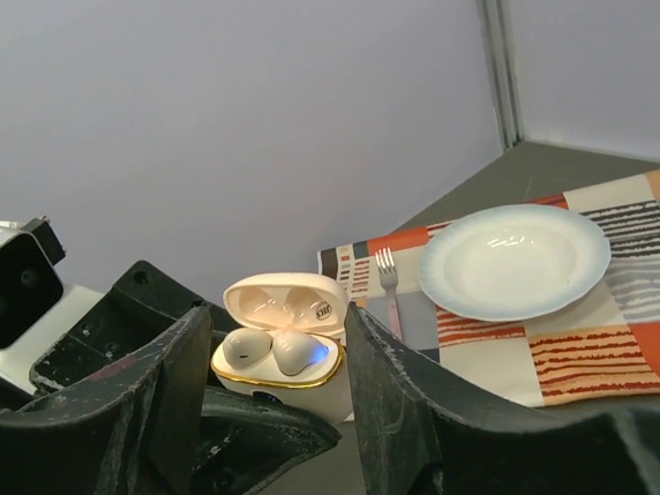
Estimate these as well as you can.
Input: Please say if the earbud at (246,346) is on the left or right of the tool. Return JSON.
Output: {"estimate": "left"}
